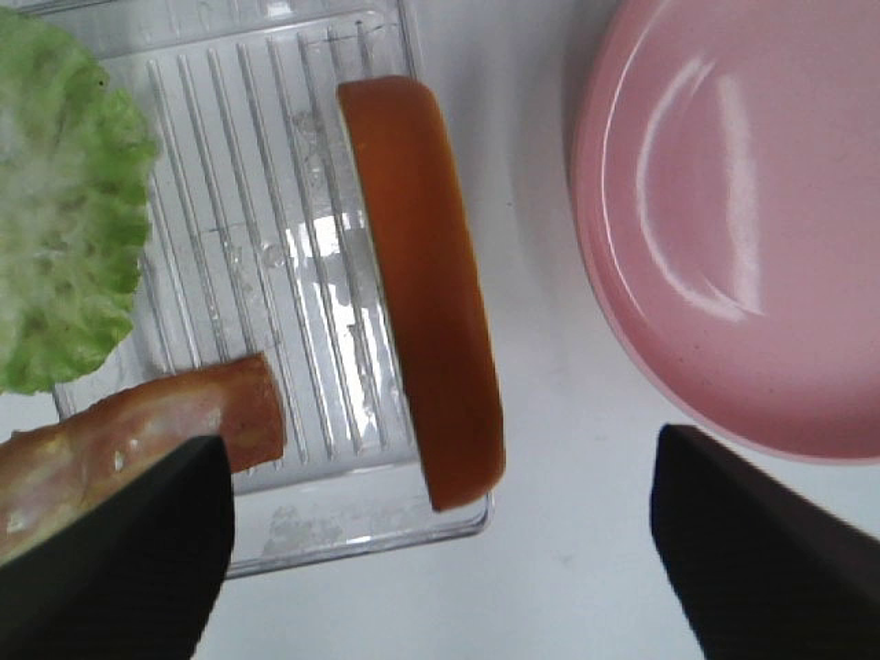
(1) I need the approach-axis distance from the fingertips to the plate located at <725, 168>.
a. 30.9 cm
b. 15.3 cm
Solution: b
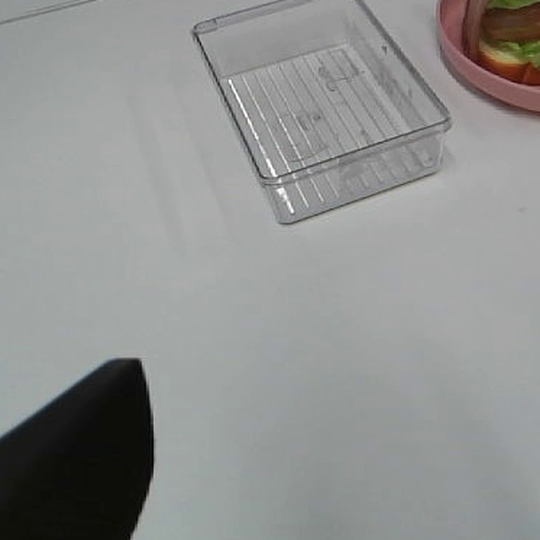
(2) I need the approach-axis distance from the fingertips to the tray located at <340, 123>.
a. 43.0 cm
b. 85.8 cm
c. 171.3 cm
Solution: a
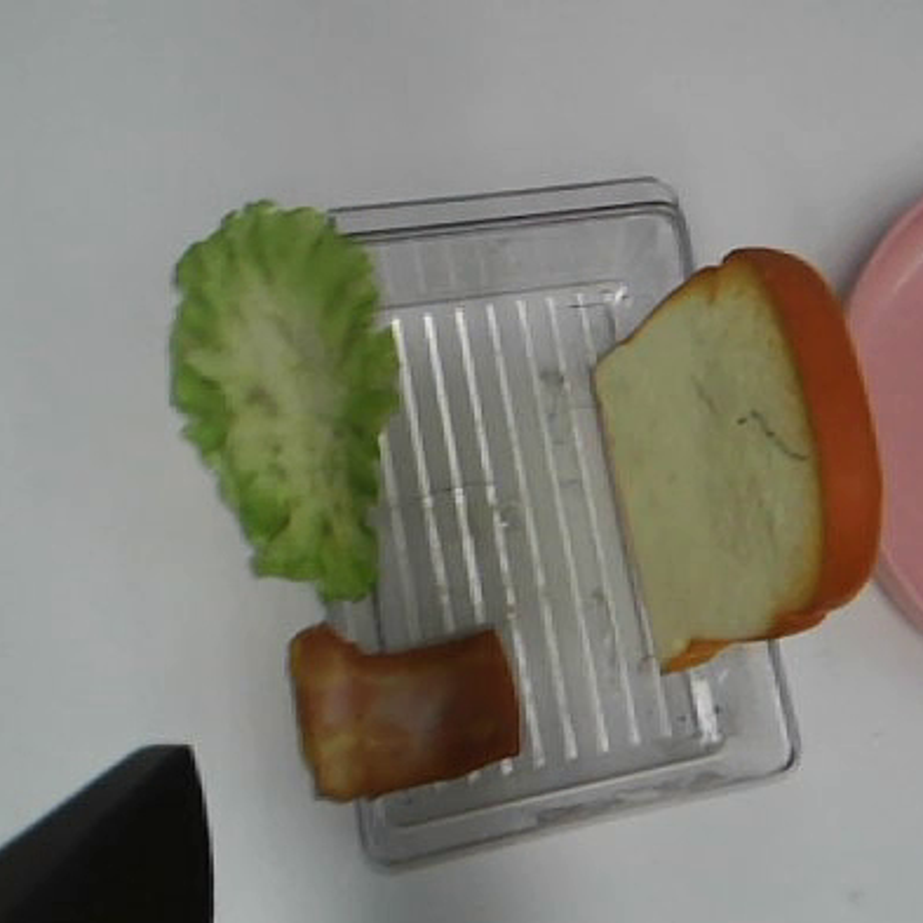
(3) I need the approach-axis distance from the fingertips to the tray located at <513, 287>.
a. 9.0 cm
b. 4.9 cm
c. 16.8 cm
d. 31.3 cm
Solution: d
